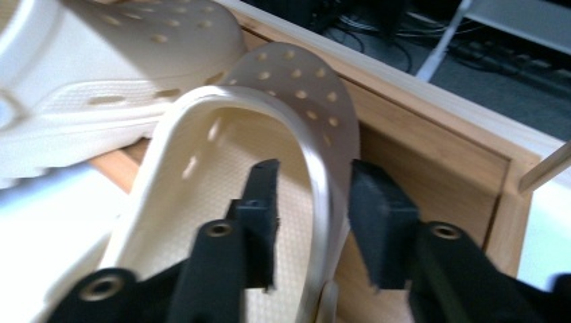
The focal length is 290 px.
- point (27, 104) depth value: 0.144 m.
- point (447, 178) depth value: 0.221 m.
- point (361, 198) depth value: 0.088 m.
